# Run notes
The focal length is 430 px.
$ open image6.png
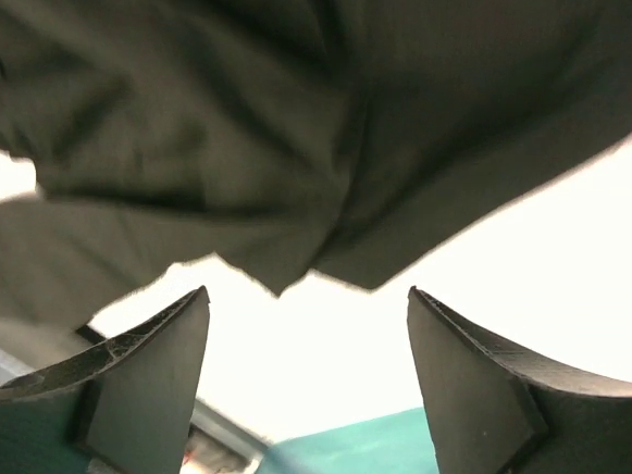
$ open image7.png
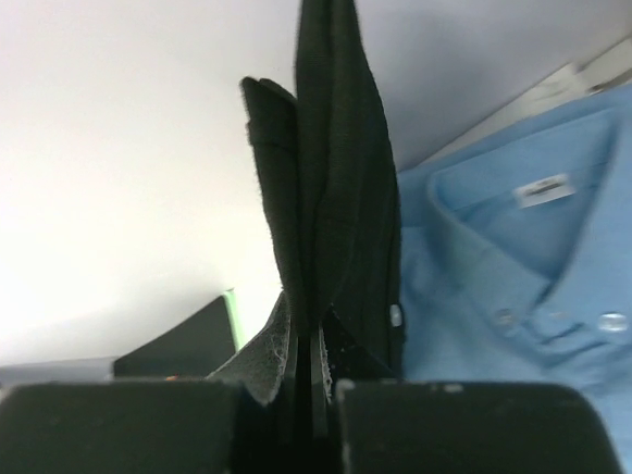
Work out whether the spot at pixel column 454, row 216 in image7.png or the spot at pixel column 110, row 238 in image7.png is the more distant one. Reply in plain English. Between the spot at pixel column 454, row 216 in image7.png and the spot at pixel column 110, row 238 in image7.png, the greater distance from the camera belongs to the spot at pixel column 110, row 238 in image7.png.
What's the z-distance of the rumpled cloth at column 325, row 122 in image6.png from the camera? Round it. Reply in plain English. The range from the camera to the rumpled cloth at column 325, row 122 in image6.png is 18cm.
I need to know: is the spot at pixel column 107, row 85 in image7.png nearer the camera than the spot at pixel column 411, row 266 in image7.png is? Yes
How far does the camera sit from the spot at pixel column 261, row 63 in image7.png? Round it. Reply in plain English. The distance between the camera and the spot at pixel column 261, row 63 in image7.png comes out to 24cm.
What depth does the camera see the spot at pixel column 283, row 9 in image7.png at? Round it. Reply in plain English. The camera is separated from the spot at pixel column 283, row 9 in image7.png by 21cm.
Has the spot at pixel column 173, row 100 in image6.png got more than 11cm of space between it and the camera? Yes
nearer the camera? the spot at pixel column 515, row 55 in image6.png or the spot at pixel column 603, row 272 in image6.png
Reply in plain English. In the comparison between the spot at pixel column 515, row 55 in image6.png and the spot at pixel column 603, row 272 in image6.png, the closer to the camera is the spot at pixel column 515, row 55 in image6.png.
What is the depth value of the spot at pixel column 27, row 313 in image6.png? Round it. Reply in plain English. From the lens, the spot at pixel column 27, row 313 in image6.png is about 36cm away.
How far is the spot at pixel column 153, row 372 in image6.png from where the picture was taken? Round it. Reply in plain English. The z-distance from the camera to the spot at pixel column 153, row 372 in image6.png is 10cm.
